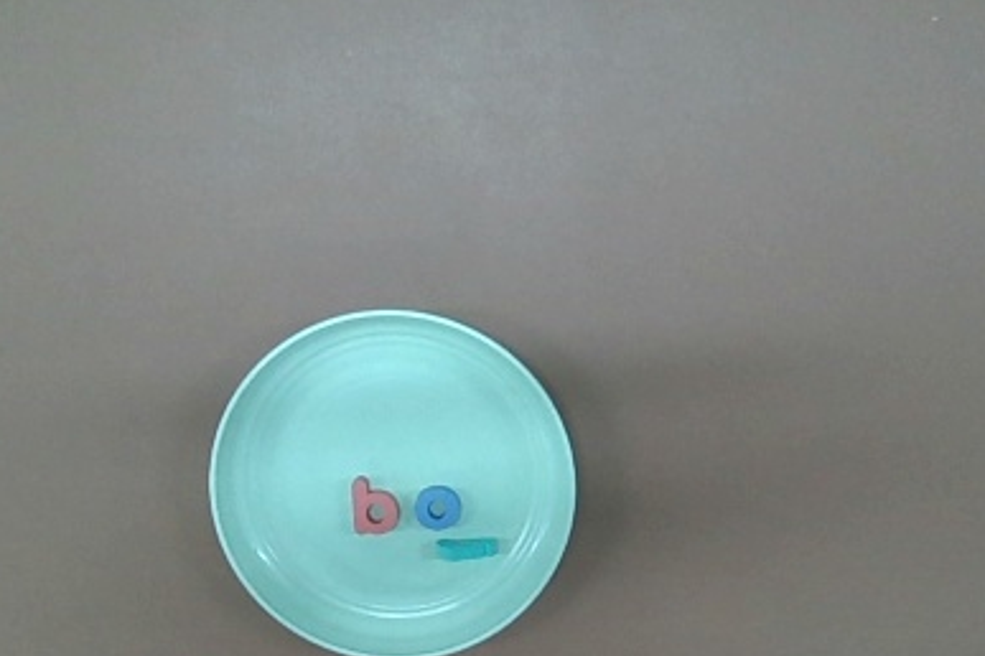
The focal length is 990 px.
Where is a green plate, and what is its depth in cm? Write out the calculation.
Position in the image: (390, 565)
Endpoints: (264, 358), (520, 613)
Apparent size = √((520 − 264)² + (613 − 358)²) = 361 px
True size ≈ 19.8 cm
Depth = focal length × true size / apparent size = 990 × 19.8 / 361 = 54.3 cm
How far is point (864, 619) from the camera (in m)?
0.573
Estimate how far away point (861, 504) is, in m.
0.559
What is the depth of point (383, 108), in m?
0.519
